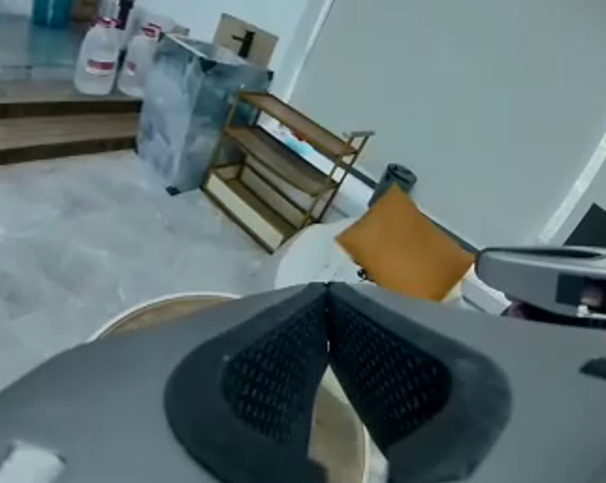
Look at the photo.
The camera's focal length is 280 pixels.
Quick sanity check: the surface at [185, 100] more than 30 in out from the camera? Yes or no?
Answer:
yes
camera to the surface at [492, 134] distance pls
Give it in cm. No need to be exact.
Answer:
121 cm
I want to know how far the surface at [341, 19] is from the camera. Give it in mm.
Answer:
1326 mm
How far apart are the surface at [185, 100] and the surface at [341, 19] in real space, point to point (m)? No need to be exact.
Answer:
1.05 m
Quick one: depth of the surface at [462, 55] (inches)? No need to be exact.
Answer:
43 in
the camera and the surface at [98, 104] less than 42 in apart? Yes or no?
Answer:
no
